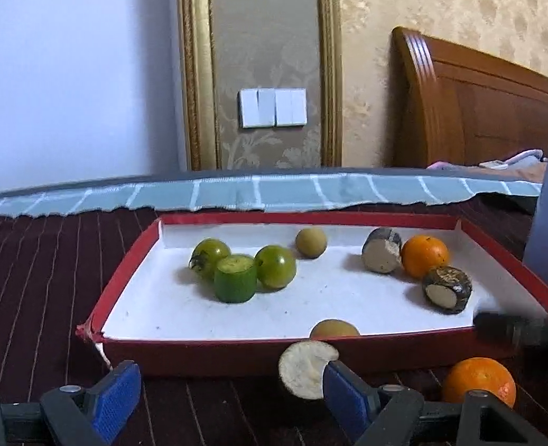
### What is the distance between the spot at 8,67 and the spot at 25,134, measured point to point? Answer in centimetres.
roughly 17.9 centimetres

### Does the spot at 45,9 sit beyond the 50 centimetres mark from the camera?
yes

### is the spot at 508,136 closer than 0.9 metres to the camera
no

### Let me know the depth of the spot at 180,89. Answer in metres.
roughly 0.845 metres

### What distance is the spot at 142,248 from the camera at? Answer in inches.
roughly 12.6 inches

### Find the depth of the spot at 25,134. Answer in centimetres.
roughly 80.3 centimetres

